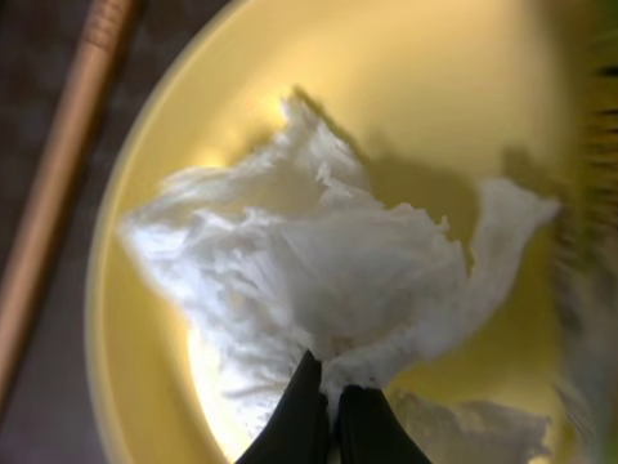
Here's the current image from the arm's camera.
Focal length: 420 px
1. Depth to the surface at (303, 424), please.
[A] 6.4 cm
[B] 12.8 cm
A
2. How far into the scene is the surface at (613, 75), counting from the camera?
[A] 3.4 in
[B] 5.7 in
A
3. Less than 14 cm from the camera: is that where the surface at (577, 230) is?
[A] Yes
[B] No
A
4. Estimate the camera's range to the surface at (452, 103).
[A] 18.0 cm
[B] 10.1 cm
B
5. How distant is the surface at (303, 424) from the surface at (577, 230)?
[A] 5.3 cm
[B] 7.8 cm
B
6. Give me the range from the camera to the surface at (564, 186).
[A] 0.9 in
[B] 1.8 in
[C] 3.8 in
C
